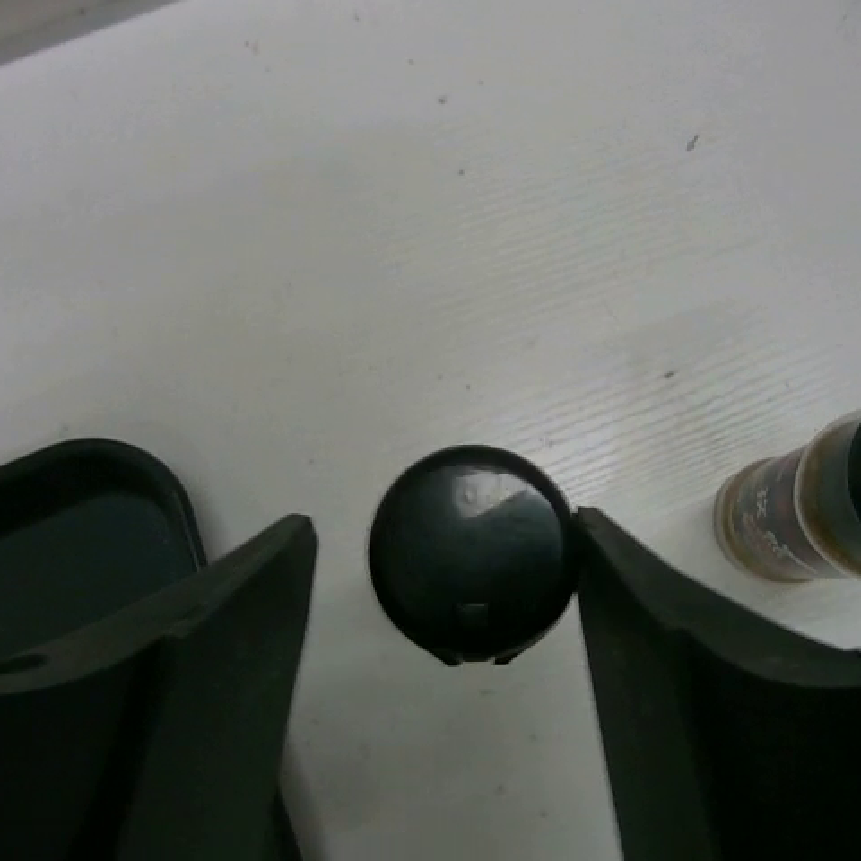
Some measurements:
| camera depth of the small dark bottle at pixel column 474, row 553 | 13.1 centimetres |
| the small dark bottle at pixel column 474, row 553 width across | 4.0 centimetres |
